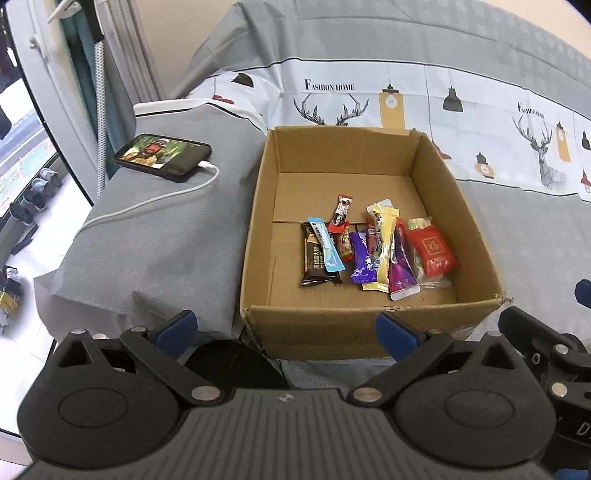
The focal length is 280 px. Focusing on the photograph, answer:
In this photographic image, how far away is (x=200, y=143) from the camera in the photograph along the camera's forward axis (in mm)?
368

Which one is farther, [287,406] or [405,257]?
[405,257]

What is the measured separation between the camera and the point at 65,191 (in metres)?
1.676

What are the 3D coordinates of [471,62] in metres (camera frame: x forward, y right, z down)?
(0.482, 0.487, -0.491)

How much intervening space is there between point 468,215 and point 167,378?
14.64 inches

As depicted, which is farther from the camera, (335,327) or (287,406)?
(335,327)

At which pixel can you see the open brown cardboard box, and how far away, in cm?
(476,222), 29.0 cm

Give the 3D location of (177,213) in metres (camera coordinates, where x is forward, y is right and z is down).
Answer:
(0.309, -0.133, -0.040)

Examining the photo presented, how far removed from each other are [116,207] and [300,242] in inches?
10.57

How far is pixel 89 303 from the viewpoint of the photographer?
0.232 meters

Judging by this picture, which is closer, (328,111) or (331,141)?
(331,141)

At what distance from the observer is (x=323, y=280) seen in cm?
36.1

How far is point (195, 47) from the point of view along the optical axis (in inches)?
29.40

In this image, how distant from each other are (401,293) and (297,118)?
0.492m

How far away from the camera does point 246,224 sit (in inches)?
15.71

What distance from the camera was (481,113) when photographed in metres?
0.521

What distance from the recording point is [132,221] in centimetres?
28.8

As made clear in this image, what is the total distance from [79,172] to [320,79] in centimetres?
93.9
